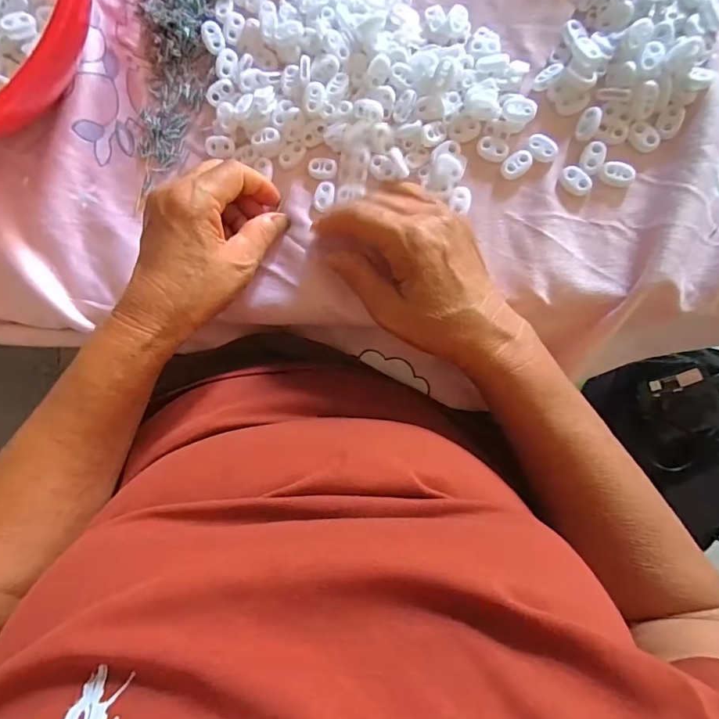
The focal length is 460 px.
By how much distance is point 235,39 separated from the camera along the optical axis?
35.3 cm

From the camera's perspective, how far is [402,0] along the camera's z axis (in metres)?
0.33

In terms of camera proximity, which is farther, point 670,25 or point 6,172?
point 6,172

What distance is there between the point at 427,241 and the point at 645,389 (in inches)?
16.65

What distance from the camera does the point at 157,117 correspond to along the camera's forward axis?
36.3 centimetres

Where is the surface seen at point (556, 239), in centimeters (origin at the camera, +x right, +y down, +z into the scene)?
(13.4, -8.1, 31.0)

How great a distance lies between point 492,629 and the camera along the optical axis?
0.18 m

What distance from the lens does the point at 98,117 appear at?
371 mm

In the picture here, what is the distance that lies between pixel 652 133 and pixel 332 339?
0.27 m

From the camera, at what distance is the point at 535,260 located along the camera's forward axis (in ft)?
1.03

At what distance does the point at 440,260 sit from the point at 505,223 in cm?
8.8

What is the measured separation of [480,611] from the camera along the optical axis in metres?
0.18

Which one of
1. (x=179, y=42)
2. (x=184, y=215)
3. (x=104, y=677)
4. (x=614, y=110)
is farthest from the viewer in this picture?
(x=179, y=42)

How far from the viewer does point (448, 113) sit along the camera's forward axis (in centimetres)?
32.0

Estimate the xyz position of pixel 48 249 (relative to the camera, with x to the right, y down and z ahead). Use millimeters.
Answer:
(-246, -87, 365)

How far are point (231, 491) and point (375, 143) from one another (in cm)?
25.3

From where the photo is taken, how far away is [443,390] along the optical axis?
1.156 feet

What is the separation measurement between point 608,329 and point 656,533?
132 mm

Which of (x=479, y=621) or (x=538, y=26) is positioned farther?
(x=538, y=26)

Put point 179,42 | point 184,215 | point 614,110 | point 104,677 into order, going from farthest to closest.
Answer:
point 179,42 > point 614,110 > point 184,215 > point 104,677

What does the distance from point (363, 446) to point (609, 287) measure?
197mm

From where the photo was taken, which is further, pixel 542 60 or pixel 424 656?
pixel 542 60

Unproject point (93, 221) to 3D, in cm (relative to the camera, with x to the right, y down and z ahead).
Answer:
(-21.1, -10.9, 36.5)
